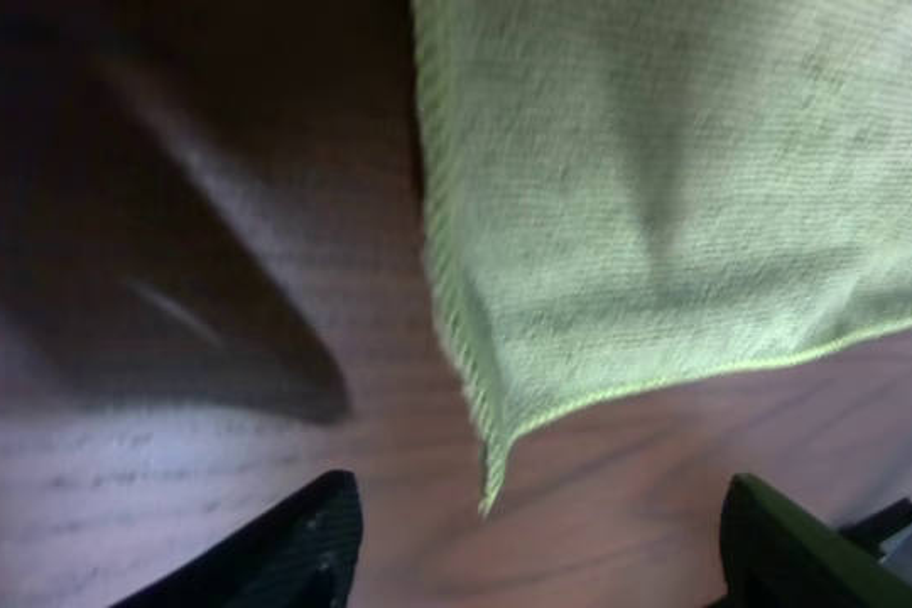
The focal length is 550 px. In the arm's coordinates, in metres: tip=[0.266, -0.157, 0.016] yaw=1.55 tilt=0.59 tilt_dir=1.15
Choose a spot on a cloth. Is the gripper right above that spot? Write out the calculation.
Cloth: pixel (732, 174)
Where the gripper would land: (456, 385)
Offset right in the picture ≈ 0.067 m
Offset up in the picture ≈ 0.033 m
Picture right, in the arm's axes = (cos(yaw), sin(yaw)) = (cos(1.55), sin(1.55)) = (0.021, 1.000)
Picture up, in the arm's axes = (-sin(yaw), cos(yaw)) = (-1.000, 0.021)
Move = offset right × picture right + offset up × picture up = 0.067 × (0.021, 1.000) + 0.033 × (-1.000, 0.021) = (-0.032, 0.068) m
Target = tip + move = (0.266, -0.157) + (-0.032, 0.068) = (0.234, -0.089) m
Length of the move = √((-0.032)² + 0.068²) = 0.075 m
Lined up (within 0.02 m)? 0.075 ≥ 0.02, so no
